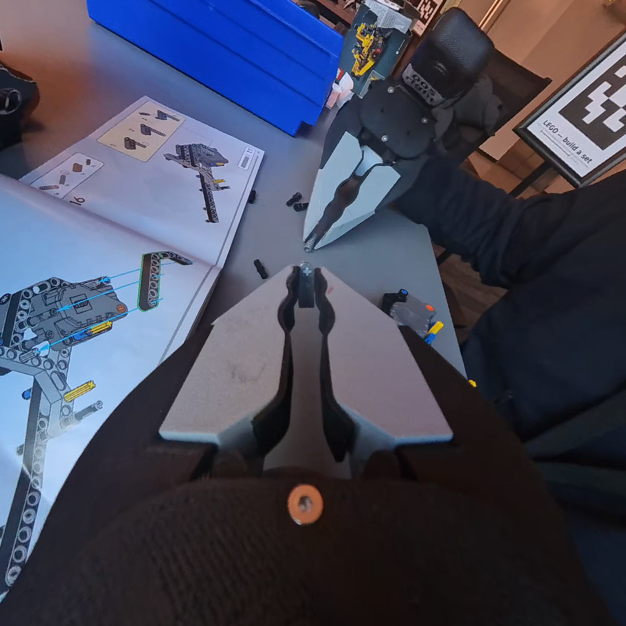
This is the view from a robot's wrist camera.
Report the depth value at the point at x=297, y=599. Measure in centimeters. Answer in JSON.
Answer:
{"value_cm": 4}
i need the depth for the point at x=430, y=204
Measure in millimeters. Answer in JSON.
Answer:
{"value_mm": 404}
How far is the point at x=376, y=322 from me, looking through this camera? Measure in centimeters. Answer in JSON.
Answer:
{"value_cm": 10}
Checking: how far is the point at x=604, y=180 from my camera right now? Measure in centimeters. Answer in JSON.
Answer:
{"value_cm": 33}
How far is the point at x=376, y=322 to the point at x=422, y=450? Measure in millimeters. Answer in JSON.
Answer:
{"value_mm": 42}
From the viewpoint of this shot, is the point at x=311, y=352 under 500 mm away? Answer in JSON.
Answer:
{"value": true}
